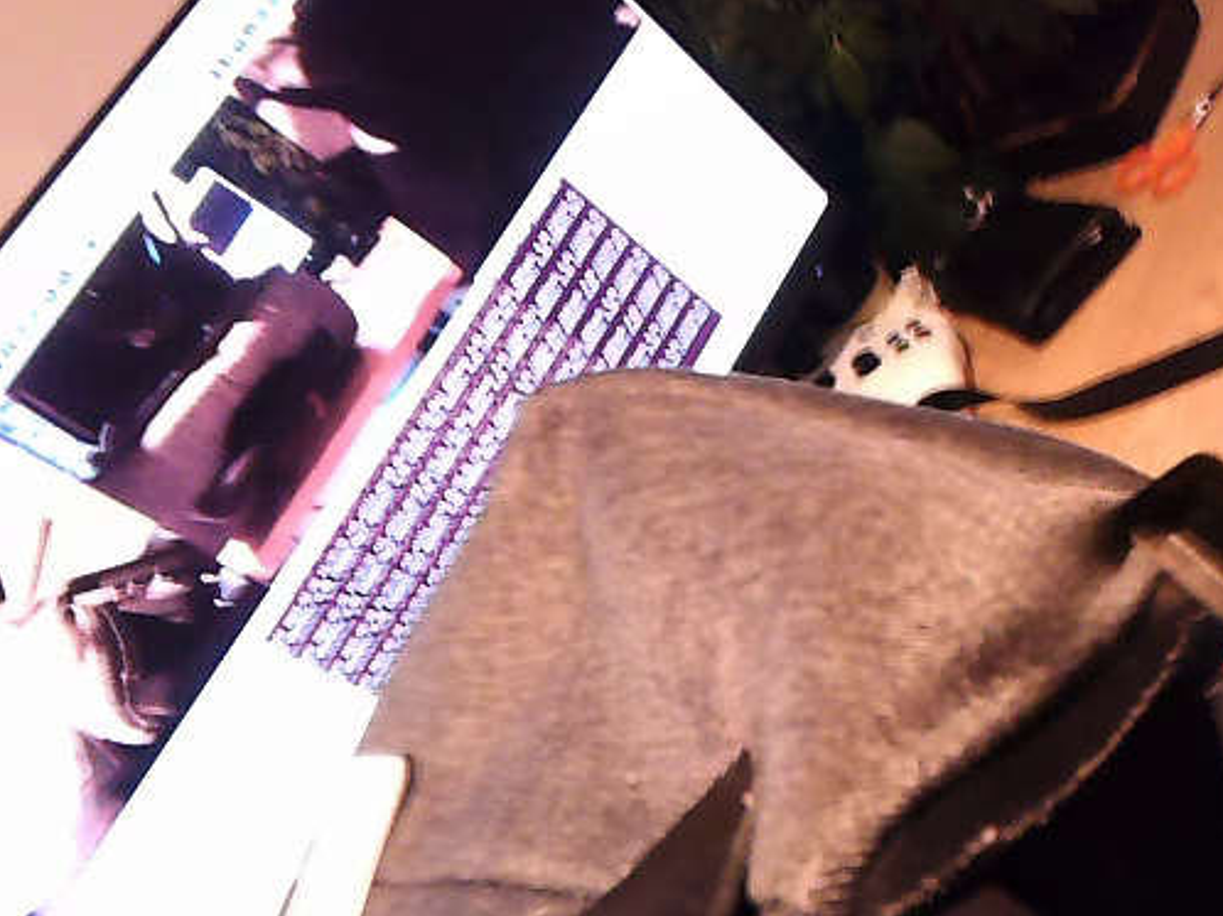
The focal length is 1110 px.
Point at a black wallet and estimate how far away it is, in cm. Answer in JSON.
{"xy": [1035, 256], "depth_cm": 66.8}
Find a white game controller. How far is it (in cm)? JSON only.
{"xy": [904, 354], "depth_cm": 67.4}
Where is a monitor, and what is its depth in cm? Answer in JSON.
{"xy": [413, 182], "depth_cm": 53.6}
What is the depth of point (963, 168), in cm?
72.9
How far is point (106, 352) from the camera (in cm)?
47.4
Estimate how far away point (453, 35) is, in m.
0.542
